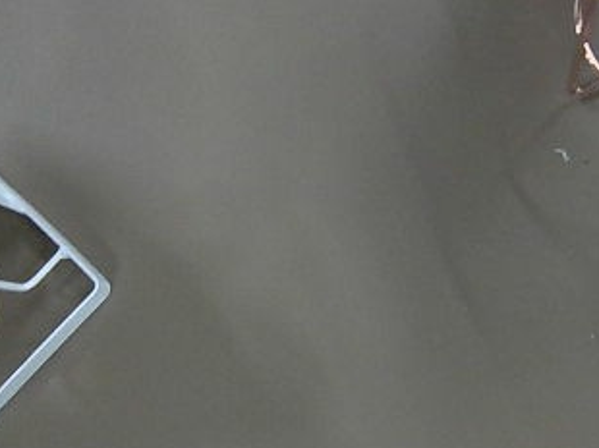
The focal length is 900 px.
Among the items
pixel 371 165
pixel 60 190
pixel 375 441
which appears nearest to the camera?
pixel 375 441

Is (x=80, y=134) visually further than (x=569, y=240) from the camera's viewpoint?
Yes

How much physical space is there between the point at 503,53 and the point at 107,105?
198 mm

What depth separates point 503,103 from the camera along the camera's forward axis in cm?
42.6

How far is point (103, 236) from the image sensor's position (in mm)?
452

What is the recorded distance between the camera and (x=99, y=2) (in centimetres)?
47.8

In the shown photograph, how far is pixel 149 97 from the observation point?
46.2 cm

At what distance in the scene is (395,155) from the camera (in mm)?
431

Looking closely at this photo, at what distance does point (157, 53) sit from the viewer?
18.35 inches

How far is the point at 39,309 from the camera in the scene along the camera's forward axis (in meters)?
0.450

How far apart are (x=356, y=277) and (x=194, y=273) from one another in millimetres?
79

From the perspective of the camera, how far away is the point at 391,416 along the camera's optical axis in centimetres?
40.8

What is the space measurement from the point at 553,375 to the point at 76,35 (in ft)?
0.958

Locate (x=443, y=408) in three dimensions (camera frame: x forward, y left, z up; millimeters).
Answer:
(403, -66, -84)

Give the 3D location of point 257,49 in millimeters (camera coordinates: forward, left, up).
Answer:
(456, 20, 87)

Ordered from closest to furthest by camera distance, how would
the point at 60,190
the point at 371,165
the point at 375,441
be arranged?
the point at 375,441, the point at 371,165, the point at 60,190

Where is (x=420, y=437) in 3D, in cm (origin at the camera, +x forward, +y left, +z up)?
(40.3, -5.5, -9.7)

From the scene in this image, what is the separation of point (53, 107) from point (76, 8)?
53 millimetres

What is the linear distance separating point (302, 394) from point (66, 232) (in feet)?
0.468

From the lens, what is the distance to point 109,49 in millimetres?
472

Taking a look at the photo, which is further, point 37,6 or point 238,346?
point 37,6

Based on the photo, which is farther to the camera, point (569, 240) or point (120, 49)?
point (120, 49)

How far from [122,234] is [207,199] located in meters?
0.045
